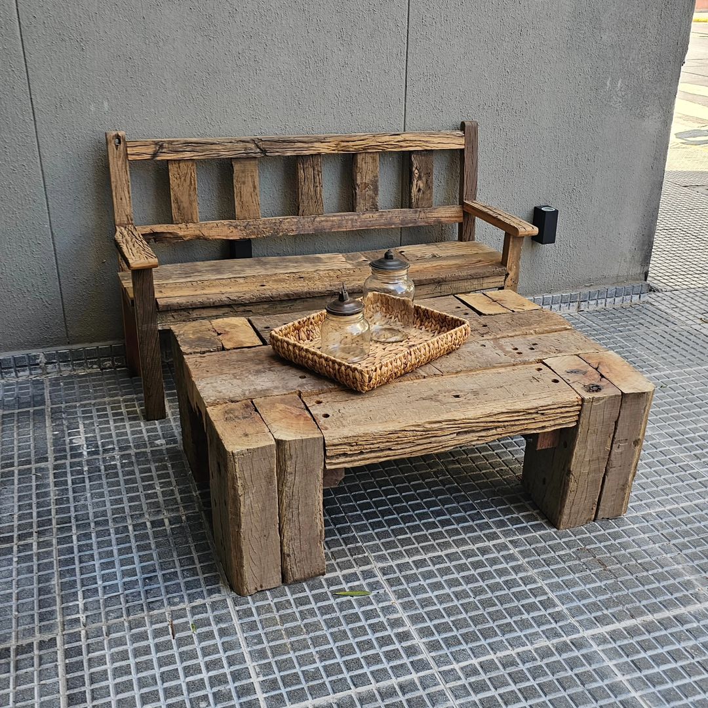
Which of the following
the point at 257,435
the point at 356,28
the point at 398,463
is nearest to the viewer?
the point at 257,435

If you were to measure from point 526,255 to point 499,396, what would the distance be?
2.01m

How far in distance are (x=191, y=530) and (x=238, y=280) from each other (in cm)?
114

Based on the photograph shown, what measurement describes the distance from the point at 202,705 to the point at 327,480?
2.07 feet

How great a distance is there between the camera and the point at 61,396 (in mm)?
3225

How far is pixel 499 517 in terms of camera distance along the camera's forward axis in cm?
251

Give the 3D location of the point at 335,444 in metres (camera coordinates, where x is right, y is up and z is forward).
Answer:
(-0.05, -0.23, 2.04)

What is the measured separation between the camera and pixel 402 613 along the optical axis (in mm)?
2111

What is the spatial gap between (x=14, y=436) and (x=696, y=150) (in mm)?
7211

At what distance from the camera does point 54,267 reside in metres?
3.31

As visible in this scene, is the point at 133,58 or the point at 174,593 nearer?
the point at 174,593

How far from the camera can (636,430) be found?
2342 millimetres

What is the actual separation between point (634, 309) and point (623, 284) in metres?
0.17

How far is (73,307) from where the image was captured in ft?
11.2

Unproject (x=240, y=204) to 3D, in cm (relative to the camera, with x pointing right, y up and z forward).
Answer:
(-49, 64, 342)

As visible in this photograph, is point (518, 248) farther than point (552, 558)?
Yes

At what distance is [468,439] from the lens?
7.19 feet

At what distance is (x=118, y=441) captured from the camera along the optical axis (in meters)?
2.91

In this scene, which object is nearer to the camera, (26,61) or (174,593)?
(174,593)

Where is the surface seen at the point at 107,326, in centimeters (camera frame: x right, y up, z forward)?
(-108, 12, 349)

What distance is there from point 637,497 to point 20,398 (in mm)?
2356

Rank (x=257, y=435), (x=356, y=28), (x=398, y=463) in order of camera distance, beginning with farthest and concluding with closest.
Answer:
(x=356, y=28) → (x=398, y=463) → (x=257, y=435)

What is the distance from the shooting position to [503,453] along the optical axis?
2855 millimetres
